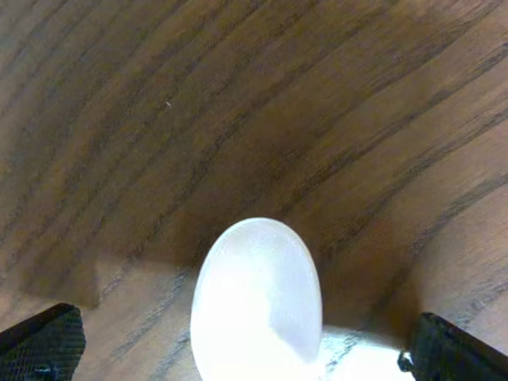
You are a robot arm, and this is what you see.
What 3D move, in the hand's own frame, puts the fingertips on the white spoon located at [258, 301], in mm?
Should be 4 mm right, 9 mm up and 4 mm forward.
